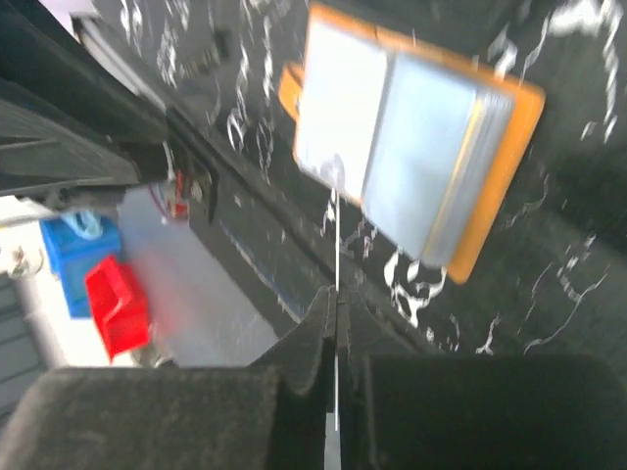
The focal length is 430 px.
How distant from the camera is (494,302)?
220mm

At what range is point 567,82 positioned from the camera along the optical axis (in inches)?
6.44

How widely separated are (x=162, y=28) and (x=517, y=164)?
1.305ft

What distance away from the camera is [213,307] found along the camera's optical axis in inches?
22.08

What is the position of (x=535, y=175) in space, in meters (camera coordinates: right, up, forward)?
(0.100, 0.027, 0.184)

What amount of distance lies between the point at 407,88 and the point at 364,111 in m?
0.04

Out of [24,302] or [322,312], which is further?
[24,302]

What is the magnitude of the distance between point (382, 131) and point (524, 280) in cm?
10.6

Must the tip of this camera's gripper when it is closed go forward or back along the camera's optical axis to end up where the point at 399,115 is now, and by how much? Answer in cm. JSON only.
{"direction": "forward", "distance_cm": 6.5}

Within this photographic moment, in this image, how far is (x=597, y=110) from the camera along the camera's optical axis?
15.8 cm

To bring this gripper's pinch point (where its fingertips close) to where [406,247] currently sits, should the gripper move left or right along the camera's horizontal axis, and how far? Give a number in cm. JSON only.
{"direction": "right", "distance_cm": 4.2}

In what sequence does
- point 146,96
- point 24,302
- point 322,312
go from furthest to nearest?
1. point 24,302
2. point 146,96
3. point 322,312

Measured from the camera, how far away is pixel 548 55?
167mm

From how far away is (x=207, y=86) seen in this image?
0.40 meters

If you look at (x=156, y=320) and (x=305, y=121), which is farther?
(x=156, y=320)

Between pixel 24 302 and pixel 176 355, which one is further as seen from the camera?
pixel 24 302

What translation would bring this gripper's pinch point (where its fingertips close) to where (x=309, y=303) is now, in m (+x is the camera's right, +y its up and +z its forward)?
(-0.012, -0.039, 0.224)

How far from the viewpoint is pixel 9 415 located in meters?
2.19

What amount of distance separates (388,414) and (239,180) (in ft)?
1.28

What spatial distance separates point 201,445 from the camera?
1.18 inches

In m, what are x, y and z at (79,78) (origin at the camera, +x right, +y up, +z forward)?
(-0.111, 0.075, 0.211)

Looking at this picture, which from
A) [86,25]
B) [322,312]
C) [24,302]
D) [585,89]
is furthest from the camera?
[24,302]

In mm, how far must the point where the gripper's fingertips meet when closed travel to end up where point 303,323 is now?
46

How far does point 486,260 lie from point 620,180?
75mm

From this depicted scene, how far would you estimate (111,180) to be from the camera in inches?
8.26

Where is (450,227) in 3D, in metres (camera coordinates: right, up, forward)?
(0.069, 0.004, 0.210)

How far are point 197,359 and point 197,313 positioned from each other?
0.12 meters
